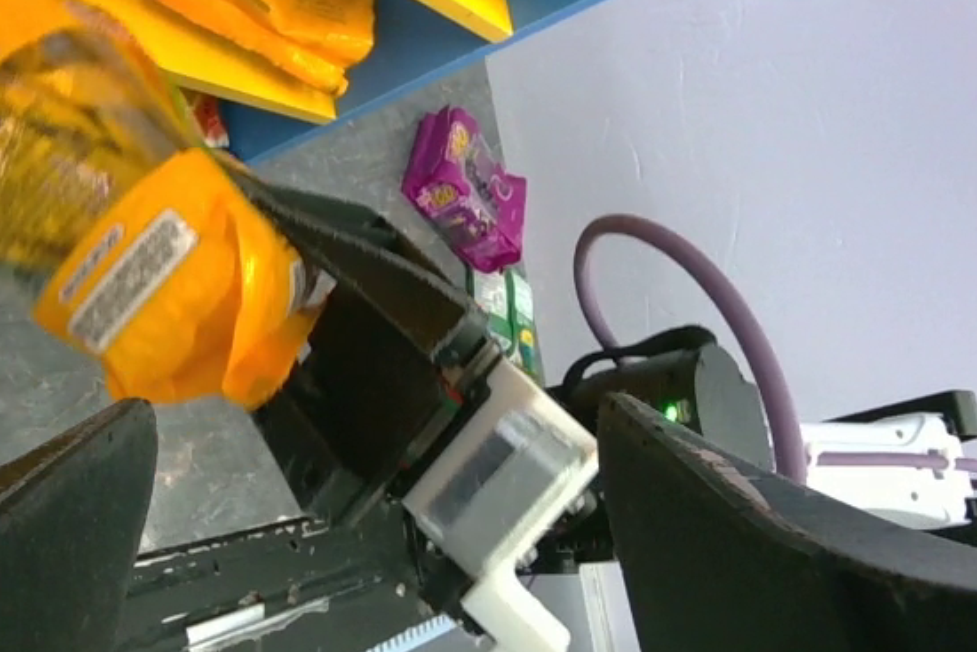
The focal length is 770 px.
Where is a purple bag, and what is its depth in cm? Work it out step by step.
Pixel: (468, 194)
Endpoints: (417, 132), (520, 247)
Span in the image = √((520 − 417)² + (247 − 132)²) = 154 px
Real span ≈ 17.5 cm
Distance = focal length × real span ÷ span in the image = 770 × 17.5 ÷ 154 = 87.5 cm
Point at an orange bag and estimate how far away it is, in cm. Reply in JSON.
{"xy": [7, 118], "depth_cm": 20.9}
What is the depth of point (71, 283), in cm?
21.8
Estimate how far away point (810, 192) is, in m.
0.870
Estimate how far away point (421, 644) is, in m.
0.682
